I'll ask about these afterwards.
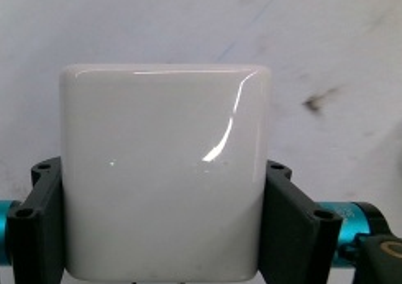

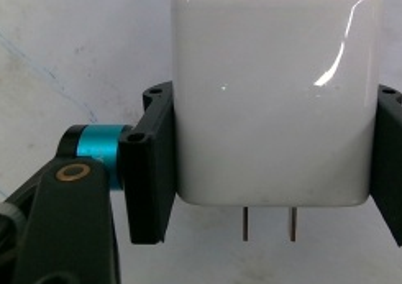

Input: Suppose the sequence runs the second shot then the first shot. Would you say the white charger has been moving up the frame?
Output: no
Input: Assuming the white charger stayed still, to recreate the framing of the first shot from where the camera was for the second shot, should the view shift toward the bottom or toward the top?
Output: toward the top
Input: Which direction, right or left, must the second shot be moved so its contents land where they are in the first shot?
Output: left
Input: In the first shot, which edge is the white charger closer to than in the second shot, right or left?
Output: left
